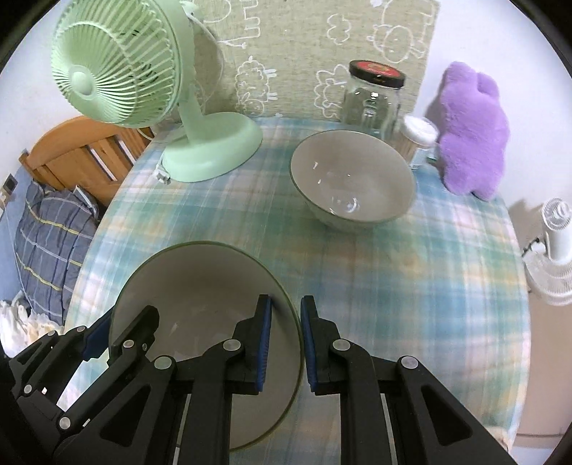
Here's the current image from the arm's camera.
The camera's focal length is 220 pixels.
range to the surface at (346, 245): 0.24 metres
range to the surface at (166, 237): 0.26 metres
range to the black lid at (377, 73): 0.19 metres
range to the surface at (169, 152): 0.32 metres
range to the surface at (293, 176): 0.20 metres
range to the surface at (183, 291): 0.15 metres
